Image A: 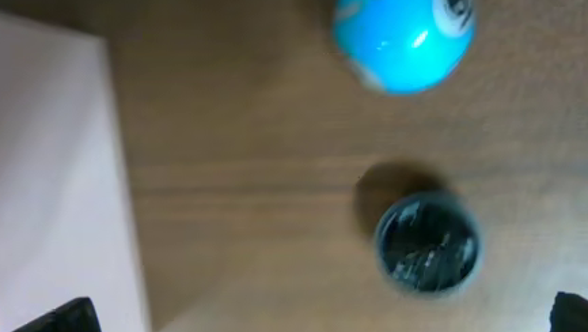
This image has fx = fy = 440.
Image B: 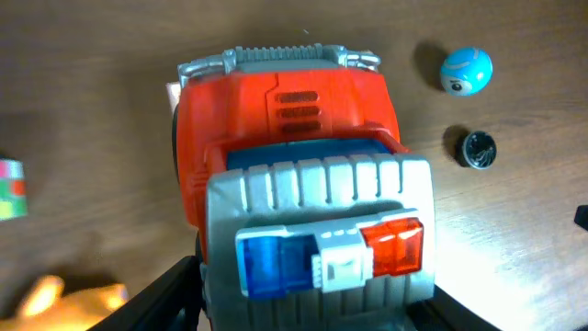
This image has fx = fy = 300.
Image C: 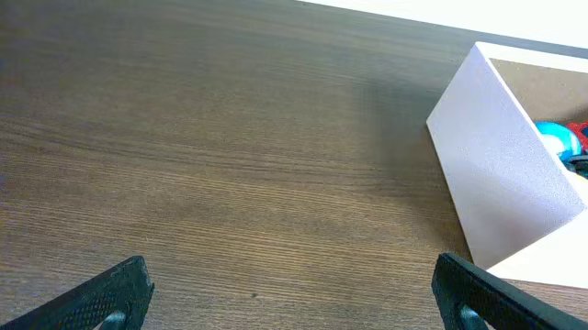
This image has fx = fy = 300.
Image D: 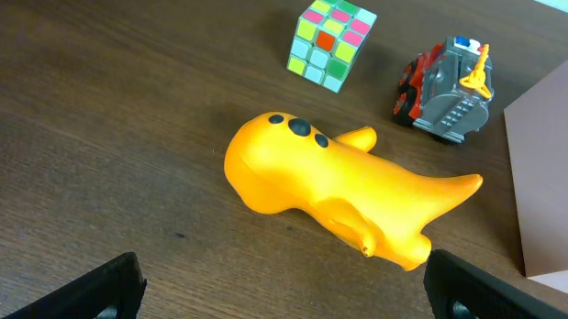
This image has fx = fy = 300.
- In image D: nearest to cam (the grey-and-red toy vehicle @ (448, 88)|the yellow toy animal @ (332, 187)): yellow toy animal
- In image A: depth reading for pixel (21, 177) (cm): 19.8
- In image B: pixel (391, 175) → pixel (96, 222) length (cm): 35.0
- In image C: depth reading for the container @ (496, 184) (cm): 22.9
